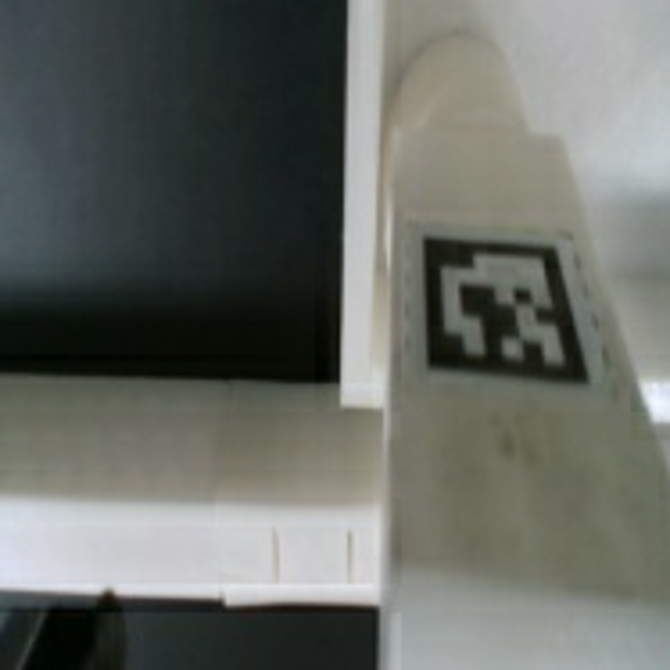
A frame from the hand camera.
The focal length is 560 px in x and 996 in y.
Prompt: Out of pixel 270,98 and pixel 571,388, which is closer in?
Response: Pixel 571,388 is the nearer one.

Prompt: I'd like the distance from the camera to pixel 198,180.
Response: Approximately 14.8 centimetres.

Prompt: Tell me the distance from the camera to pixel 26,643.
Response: Depth: 7.4 centimetres.

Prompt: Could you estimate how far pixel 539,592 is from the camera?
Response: Maybe 5.9 centimetres.

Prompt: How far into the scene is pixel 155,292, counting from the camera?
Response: 16.0 centimetres, roughly.

